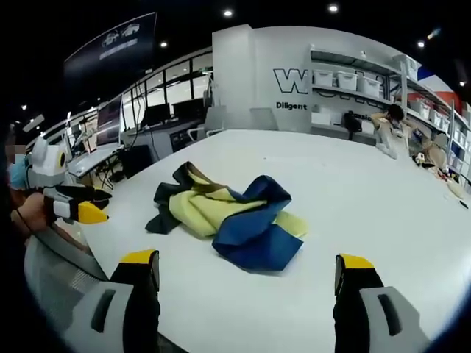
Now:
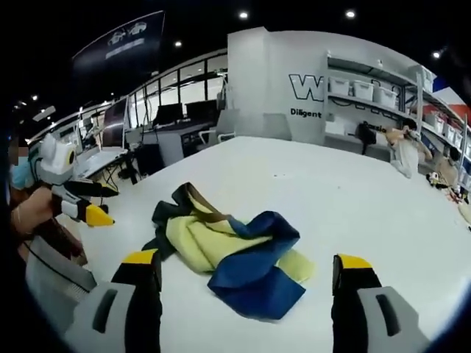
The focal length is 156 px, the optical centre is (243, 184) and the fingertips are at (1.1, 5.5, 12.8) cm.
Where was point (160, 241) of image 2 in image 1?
[164, 217]
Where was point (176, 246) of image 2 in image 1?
[180, 218]
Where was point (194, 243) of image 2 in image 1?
[197, 211]
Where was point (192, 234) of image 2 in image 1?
[194, 205]
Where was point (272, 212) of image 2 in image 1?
[265, 177]
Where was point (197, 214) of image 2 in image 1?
[197, 189]
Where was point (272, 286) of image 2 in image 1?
[272, 240]
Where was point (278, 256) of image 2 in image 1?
[274, 214]
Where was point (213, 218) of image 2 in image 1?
[213, 188]
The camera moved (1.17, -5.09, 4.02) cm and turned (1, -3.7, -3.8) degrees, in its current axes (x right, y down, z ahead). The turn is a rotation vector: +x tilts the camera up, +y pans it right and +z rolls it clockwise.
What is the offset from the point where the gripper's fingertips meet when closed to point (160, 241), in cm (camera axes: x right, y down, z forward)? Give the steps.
Same point in image 1: (164, 217)
Lens distortion: too large to triangulate
Depth by eye ≈ 26.2 cm
Right of the camera ≈ -16.5 cm
Down from the camera ≈ 11.4 cm
Offset = (right, down, depth) - fingertips = (-16.5, 11.4, 26.2) - (1.1, 5.5, 12.8) = (-17.6, 5.9, 13.4) cm
Between the fingers? no
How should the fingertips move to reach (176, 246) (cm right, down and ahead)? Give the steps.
Same point in image 1: (180, 218)
Lens distortion: too large to triangulate
Depth by eye ≈ 24.7 cm
Right of the camera ≈ -12.1 cm
Down from the camera ≈ 11.4 cm
Offset = (right, down, depth) - fingertips = (-12.1, 11.4, 24.7) - (1.1, 5.5, 12.8) = (-13.2, 5.9, 11.9) cm
Between the fingers? no
